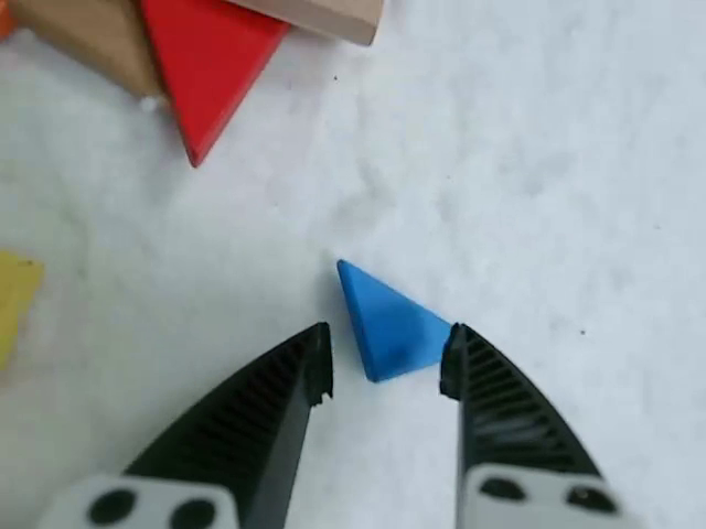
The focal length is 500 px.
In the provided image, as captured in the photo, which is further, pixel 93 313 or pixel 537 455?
pixel 93 313

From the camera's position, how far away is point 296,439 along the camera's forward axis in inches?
4.19

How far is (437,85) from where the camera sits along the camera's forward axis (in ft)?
0.538

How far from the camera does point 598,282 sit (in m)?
0.167

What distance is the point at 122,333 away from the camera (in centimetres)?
13.3

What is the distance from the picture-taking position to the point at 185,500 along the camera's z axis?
74 mm

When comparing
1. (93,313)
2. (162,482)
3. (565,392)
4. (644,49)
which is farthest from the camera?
(644,49)

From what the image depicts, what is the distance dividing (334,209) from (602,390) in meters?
0.104

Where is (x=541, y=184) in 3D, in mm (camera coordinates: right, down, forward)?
(60, -27, 167)

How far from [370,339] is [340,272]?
0.021m

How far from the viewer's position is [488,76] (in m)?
0.169

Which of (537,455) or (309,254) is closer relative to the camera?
(537,455)

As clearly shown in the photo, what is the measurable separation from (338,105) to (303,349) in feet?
0.263

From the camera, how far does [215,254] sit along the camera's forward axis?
14.1cm

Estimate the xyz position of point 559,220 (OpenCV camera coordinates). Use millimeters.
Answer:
(66, -15, 167)

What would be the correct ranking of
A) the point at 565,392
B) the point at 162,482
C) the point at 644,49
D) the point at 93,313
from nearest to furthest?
the point at 162,482 < the point at 93,313 < the point at 565,392 < the point at 644,49

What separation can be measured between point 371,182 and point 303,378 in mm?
69

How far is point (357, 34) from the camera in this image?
0.139m

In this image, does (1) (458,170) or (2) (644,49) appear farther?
(2) (644,49)

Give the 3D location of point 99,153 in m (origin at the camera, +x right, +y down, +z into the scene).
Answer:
(-0.073, -0.031, 0.138)

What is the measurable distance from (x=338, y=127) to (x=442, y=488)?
0.113 metres

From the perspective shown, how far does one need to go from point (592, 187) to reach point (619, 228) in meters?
0.017

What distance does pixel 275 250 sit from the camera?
0.476ft
